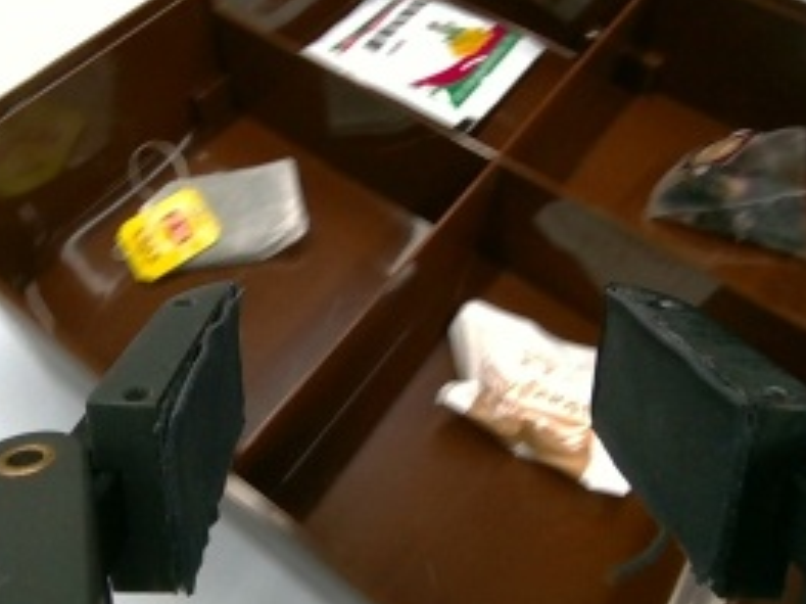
> If the picture were flipped upside down, would the yellow tag at (170, 231) be above the packet at (522, 387)?
no
> With zero at the image's left edge, would a horizontal ruler reading at the packet at (522, 387) exceed one at the yellow tag at (170, 231)?
yes
> Suppose a toy car drives from the yellow tag at (170, 231) straight to the photo's left side. Does it have to cross the middle of the photo?
no
> In OpenGL-style texture coordinates with v = 0 at the bottom of the image, which has the greater v, the yellow tag at (170, 231) or the packet at (522, 387)?
the yellow tag
